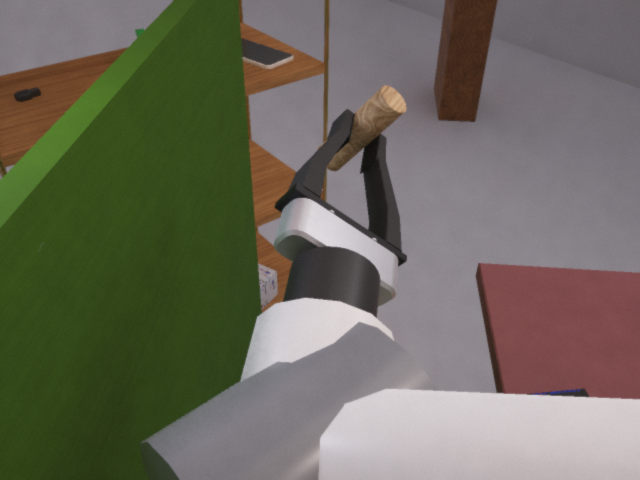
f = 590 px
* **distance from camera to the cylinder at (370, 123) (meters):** 0.42
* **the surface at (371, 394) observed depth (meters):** 0.25
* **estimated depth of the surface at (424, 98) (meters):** 3.04
